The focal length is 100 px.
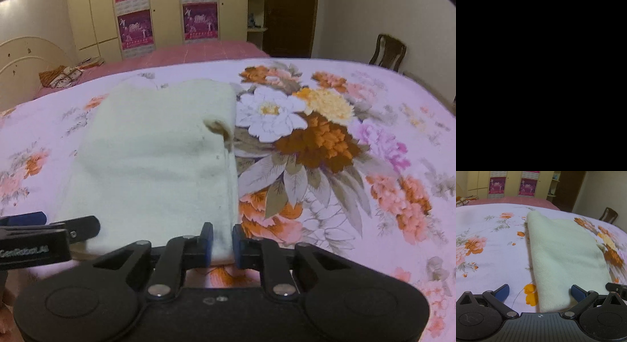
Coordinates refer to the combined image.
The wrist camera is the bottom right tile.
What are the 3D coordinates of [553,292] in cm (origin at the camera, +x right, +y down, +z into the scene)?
(1.6, 4.9, 12.7)

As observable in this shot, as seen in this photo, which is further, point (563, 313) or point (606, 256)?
point (606, 256)

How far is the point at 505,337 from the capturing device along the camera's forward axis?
36mm

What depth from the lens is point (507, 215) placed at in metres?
0.33

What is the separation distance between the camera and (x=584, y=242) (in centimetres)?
22.2

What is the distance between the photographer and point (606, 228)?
0.54m

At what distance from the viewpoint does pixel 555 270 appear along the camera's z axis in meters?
0.15

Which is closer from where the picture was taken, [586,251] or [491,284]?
[491,284]

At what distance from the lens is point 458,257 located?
15.7cm

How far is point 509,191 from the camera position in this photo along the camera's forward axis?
6.355 ft

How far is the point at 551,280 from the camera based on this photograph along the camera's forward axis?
13.9 cm

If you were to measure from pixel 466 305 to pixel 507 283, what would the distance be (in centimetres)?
9.4

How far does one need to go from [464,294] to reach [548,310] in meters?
0.10

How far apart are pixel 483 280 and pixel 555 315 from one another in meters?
0.13

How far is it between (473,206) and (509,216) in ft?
0.81

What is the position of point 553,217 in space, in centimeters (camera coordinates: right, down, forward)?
(5.0, -16.8, 39.9)

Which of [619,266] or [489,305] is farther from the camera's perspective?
[619,266]
